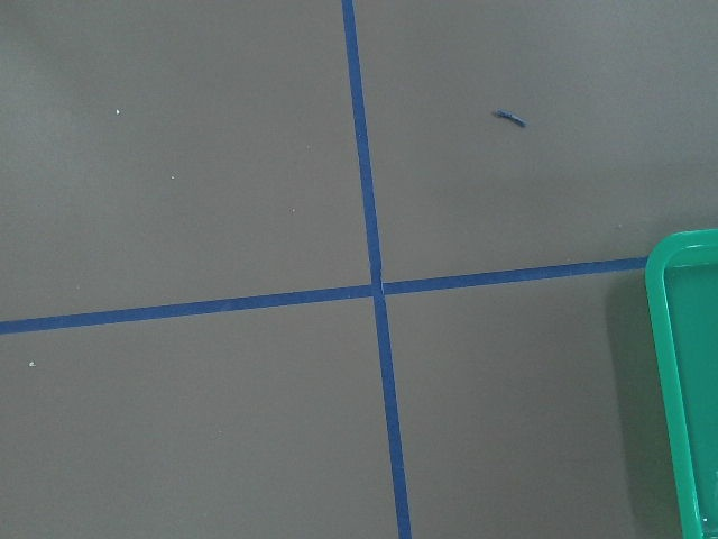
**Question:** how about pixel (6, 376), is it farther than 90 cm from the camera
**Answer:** No

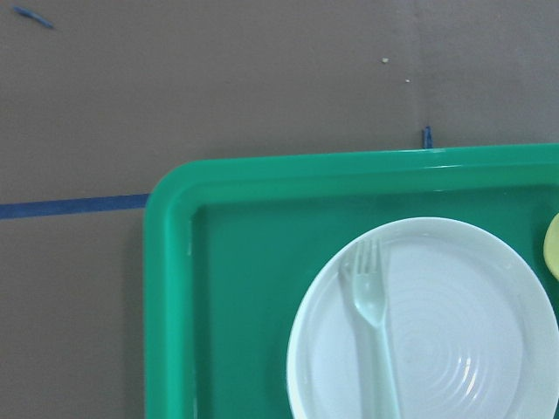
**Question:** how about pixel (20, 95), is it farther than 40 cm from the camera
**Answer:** No

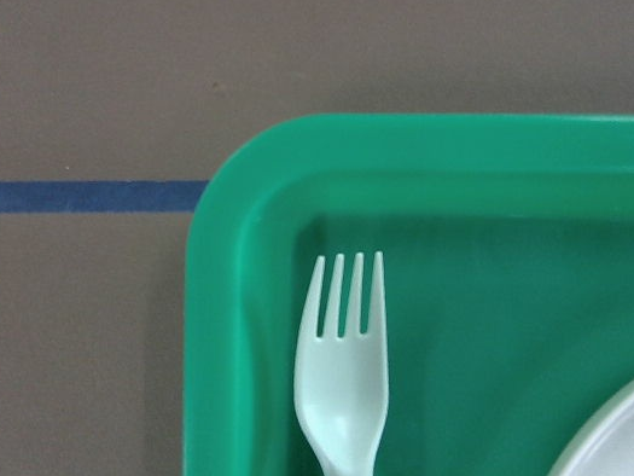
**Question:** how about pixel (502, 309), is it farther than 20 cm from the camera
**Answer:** No

